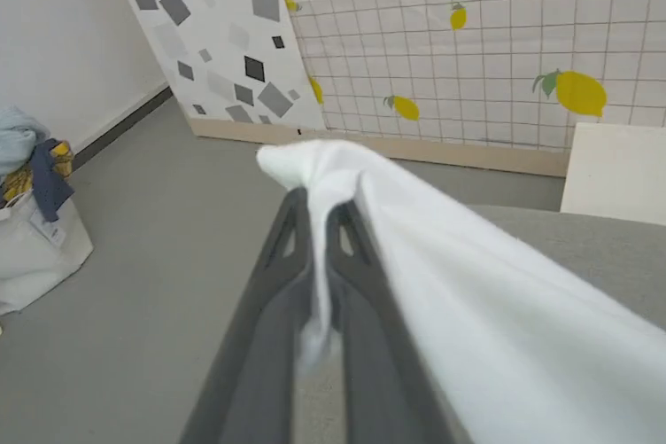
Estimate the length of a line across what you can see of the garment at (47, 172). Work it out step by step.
Physical size ~ 16.7 cm
Edges: (40, 143), (57, 209)
Apparent size = sqrt((57 - 40)**2 + (209 - 143)**2) = 68 px
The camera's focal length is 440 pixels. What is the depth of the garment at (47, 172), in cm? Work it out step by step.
Depth = focal length * physical size / apparent size = 440 * 16.7 / 68 = 108.1 cm
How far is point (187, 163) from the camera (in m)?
1.413
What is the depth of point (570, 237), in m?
0.373
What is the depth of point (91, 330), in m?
0.968
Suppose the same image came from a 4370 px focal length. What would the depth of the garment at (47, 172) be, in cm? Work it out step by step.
Depth = focal length * physical size / apparent size = 4370 * 16.7 / 68 = 1073.2 cm
